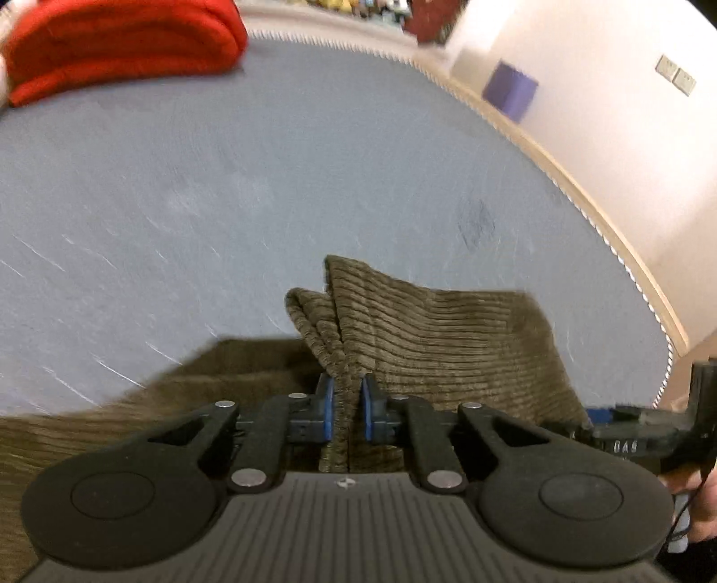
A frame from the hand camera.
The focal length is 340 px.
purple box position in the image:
column 511, row 90
